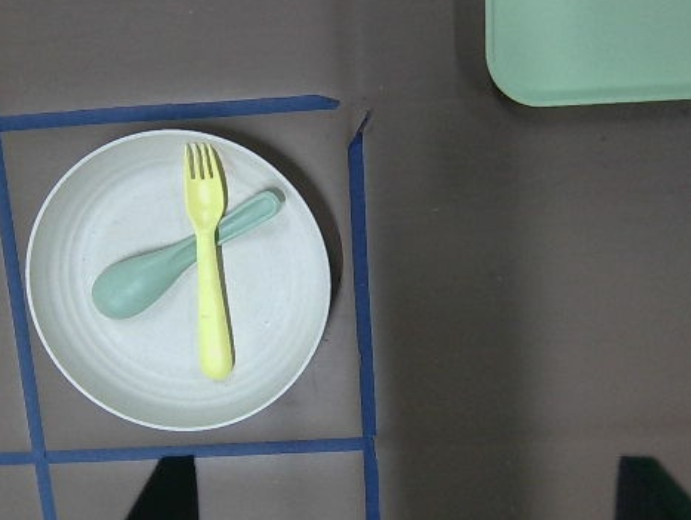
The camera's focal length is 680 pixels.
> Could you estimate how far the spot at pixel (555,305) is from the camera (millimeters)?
about 471 millimeters
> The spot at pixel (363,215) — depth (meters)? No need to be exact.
about 0.46 meters
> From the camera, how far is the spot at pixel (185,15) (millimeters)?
about 439 millimeters
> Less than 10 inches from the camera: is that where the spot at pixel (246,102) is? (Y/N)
N
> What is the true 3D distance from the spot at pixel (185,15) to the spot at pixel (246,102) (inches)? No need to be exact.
about 3 inches
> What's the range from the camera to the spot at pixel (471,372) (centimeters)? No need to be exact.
about 48 centimeters
